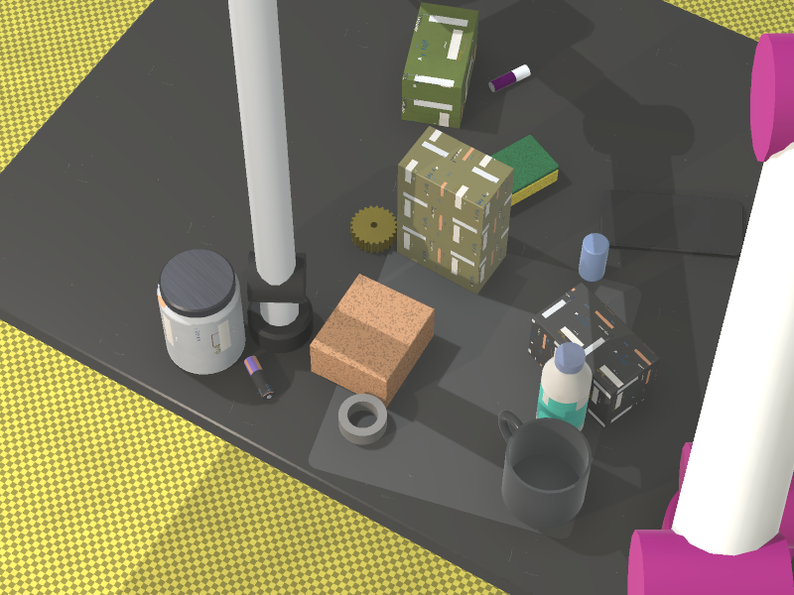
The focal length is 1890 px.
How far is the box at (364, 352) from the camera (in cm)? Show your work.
Actual span ~ 11.3 cm
Edge pixels: (347, 388), (395, 292)
Span in the image = sqrt((395 - 347)**2 + (388 - 292)**2) = 107 px
Distance = focal length * actual span / span in the image = 1890 * 11.3 / 107 = 199.6 cm
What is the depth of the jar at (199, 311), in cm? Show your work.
Actual span ~ 8.3 cm
Edge pixels: (161, 316), (242, 306)
Span in the image = sqrt((242 - 161)**2 + (316 - 306)**2) = 82 px
Distance = focal length * actual span / span in the image = 1890 * 8.3 / 82 = 191.3 cm
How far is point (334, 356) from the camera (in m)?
1.962
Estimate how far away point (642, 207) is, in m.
2.126
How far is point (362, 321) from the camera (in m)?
1.985
